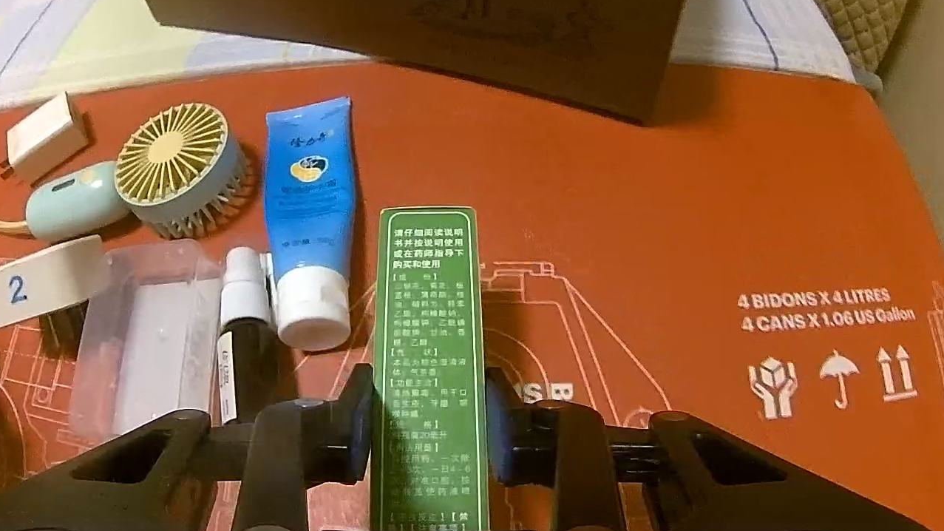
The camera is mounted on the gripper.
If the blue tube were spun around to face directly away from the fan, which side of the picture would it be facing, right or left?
right
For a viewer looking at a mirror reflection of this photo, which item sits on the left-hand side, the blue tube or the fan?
the blue tube
